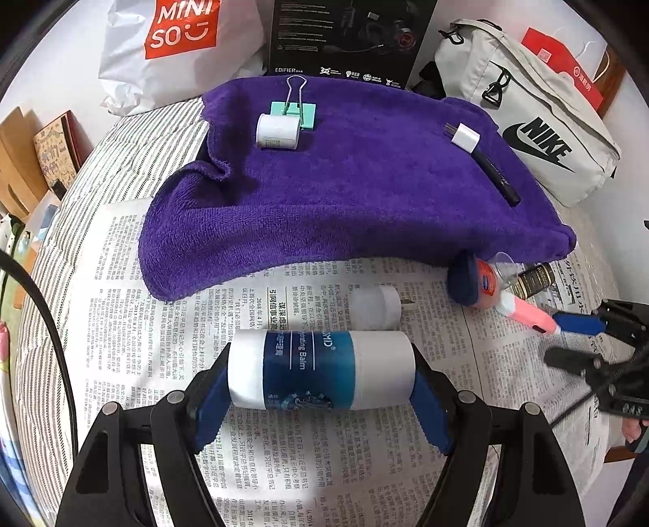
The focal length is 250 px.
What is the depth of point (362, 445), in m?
0.103
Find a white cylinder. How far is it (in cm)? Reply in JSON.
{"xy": [276, 130], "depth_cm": 16.1}
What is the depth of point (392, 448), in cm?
10.3
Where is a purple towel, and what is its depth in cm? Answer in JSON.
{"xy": [377, 182], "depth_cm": 17.8}
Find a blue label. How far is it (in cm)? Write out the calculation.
Pixel: (309, 368)
Opposite edges: (263, 370), (355, 371)
Span in the image = √((355 - 263)² + (371 - 370)²) = 92 px
Physical span ≈ 3.4 cm
Distance from the camera = focal length · physical span / span in the image = 250 · 3.4 / 92 = 9.2 cm
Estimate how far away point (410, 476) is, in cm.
9.5
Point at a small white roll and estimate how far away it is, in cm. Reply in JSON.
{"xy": [375, 308], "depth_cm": 12.2}
